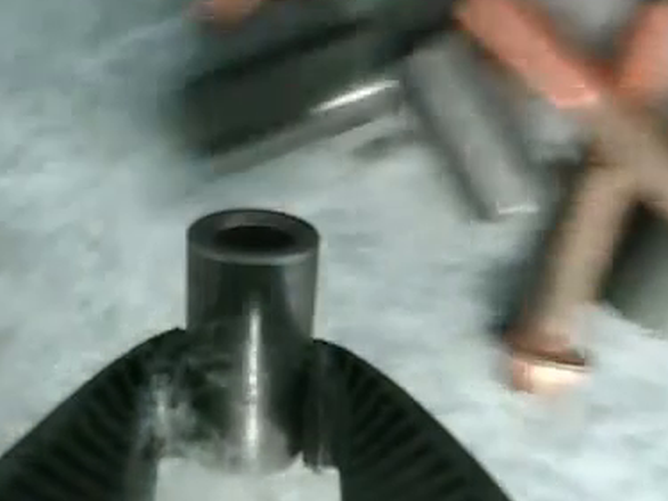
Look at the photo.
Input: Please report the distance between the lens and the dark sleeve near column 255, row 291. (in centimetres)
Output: 10.2 centimetres.
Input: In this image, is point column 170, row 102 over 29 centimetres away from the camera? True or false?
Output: False.
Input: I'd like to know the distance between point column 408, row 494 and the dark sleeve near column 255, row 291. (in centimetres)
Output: 3.0 centimetres.
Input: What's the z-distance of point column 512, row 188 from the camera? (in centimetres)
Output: 14.4 centimetres.
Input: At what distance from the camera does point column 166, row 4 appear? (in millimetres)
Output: 139 millimetres.
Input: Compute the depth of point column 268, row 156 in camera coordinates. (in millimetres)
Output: 138 millimetres.
